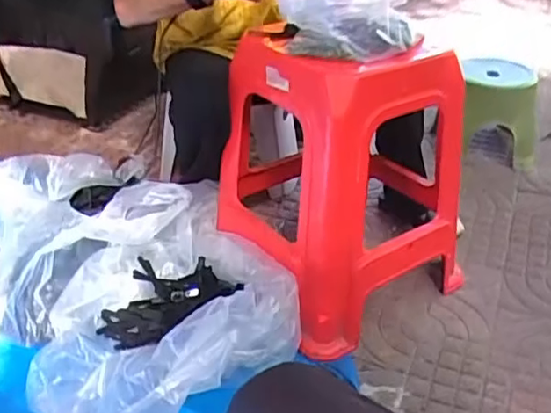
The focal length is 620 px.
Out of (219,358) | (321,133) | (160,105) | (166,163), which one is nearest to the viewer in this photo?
(219,358)

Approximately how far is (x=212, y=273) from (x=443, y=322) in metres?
0.45

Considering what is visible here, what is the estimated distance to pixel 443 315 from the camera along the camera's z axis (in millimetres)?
1177

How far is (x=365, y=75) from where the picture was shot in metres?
0.92

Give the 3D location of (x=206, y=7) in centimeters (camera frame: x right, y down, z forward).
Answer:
(-14.2, -41.4, 129.9)

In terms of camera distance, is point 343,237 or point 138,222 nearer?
point 343,237

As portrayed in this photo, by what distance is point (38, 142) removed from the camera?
2095mm

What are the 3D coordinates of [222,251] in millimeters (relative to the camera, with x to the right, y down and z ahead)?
(-100, 86, 1186)

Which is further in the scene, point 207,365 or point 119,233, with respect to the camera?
point 119,233

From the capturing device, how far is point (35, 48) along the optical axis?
2.12 metres

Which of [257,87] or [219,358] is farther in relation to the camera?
[257,87]

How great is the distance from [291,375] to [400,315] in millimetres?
719

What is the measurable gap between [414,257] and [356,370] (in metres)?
0.23

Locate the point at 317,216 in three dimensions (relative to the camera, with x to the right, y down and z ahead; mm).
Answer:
(68, 16, 995)

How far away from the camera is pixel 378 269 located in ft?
3.54

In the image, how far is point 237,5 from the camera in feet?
4.25

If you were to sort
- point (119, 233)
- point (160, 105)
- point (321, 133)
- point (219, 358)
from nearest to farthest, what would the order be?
point (219, 358)
point (321, 133)
point (119, 233)
point (160, 105)

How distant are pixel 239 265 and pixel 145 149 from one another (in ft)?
2.82

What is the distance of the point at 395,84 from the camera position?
951 mm

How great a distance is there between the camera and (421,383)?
1043 mm

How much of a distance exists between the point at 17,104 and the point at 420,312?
160.3cm

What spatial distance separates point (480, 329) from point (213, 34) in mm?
865

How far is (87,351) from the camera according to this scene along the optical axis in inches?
39.65
